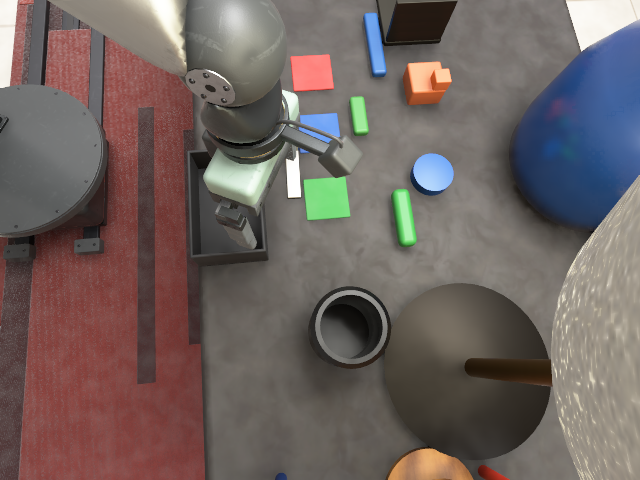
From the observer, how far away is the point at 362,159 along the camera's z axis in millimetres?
608

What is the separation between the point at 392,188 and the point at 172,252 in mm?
855

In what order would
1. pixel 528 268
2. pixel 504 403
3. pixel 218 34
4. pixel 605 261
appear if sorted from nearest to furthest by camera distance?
pixel 605 261 < pixel 218 34 < pixel 504 403 < pixel 528 268

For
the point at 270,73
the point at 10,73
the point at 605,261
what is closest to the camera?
the point at 605,261

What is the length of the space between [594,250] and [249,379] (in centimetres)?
44.0

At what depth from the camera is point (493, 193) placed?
0.605 m

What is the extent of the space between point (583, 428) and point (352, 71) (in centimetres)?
59.0

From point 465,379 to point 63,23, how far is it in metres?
1.659

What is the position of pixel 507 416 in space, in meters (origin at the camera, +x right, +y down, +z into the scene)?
(0.223, 0.210, 0.509)

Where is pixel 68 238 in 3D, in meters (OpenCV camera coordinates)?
(-0.736, -0.004, 1.250)

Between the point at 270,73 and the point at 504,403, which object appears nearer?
the point at 270,73

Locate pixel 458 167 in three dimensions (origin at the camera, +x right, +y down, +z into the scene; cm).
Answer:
(19.9, -10.4, 61.3)

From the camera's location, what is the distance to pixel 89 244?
121.5 cm

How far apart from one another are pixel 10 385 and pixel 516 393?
1.260m

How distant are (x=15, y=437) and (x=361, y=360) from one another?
1.148 metres

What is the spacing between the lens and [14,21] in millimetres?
1463

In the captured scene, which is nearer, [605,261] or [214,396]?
[605,261]

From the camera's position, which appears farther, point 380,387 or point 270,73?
point 380,387

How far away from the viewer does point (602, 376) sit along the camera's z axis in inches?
5.13

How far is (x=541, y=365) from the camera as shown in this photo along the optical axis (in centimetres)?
35.5

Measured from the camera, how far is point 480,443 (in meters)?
0.503

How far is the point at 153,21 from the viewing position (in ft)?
0.767

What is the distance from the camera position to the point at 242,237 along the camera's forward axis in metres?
0.432
